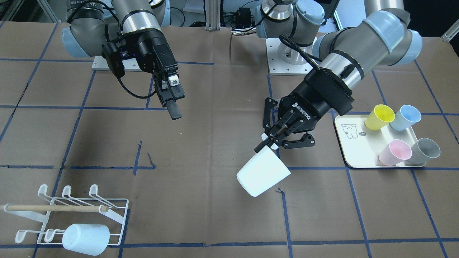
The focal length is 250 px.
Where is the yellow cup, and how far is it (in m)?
(381, 115), 0.937 m
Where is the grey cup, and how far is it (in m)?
(424, 149), 0.880 m
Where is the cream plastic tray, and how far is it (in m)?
(361, 147), 0.920 m
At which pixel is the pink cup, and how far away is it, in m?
(398, 151), 0.873 m
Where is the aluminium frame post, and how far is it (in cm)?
(212, 7), 109.0 cm
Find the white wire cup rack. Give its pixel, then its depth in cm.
(62, 213), 75.2 cm
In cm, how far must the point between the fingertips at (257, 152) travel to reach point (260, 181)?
5.8
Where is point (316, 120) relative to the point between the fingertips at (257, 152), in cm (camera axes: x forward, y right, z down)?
-2.2, 10.7, -6.1
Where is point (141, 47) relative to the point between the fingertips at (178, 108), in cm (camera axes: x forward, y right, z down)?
-0.4, -7.2, -12.1
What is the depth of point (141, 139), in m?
0.899
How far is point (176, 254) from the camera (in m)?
0.717
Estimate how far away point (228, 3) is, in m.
2.363
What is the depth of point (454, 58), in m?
1.188
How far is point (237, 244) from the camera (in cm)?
74.1
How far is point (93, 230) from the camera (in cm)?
61.5
